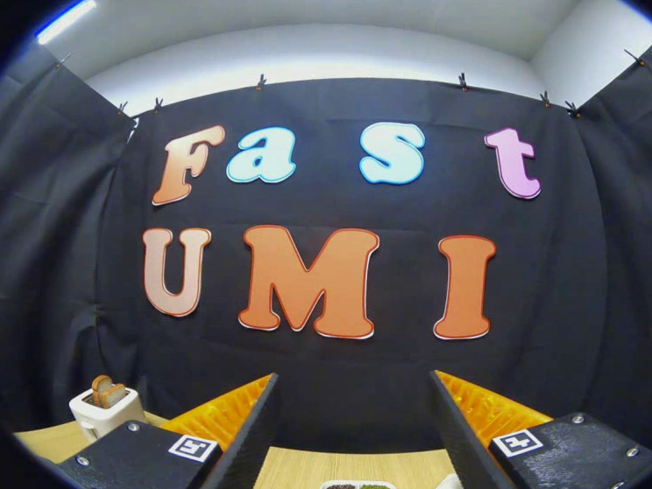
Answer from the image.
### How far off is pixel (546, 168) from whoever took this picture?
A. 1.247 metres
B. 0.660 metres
B

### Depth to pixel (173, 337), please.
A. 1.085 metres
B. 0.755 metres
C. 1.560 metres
B

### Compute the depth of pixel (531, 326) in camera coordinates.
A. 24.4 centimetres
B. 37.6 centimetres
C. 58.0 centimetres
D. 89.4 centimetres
C

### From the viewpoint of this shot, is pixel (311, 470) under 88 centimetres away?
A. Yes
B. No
A

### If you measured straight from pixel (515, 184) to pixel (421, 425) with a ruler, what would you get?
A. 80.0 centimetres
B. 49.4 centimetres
A

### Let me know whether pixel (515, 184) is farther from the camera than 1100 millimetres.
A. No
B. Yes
A

